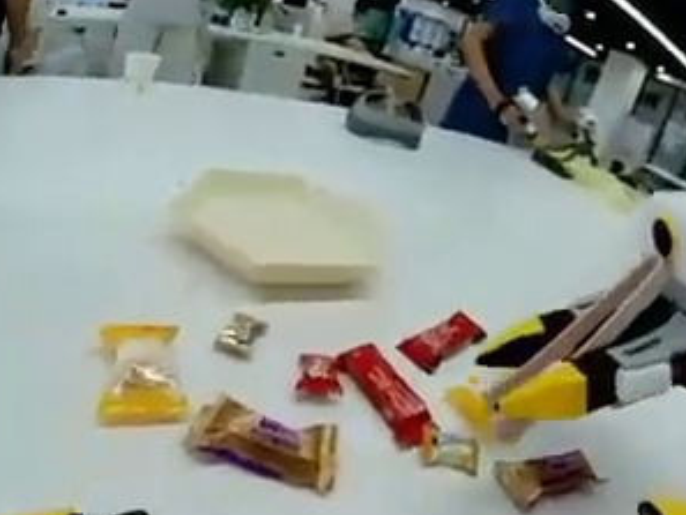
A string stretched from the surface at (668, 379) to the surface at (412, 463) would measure 16 cm.
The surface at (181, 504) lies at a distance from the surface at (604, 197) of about 146 cm.
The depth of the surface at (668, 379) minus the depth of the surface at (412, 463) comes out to -7 cm.
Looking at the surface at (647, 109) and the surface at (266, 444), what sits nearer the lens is the surface at (266, 444).
